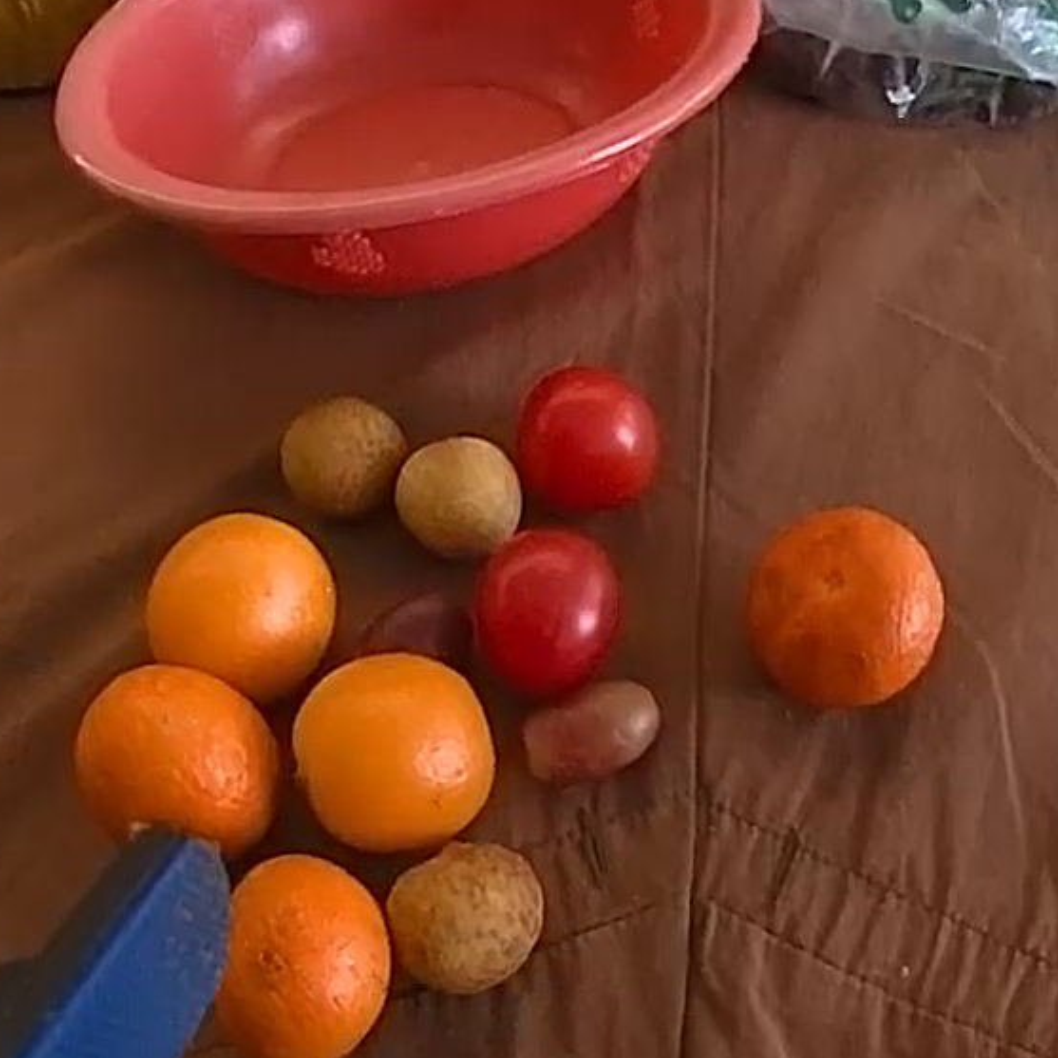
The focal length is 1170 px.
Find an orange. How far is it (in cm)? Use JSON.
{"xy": [390, 743], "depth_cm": 18.9}
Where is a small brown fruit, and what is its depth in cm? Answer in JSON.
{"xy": [464, 914], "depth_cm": 17.7}
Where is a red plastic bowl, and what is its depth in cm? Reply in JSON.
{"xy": [399, 82], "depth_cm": 36.0}
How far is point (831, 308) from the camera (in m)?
0.297
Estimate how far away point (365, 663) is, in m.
0.198
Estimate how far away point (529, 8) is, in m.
0.358
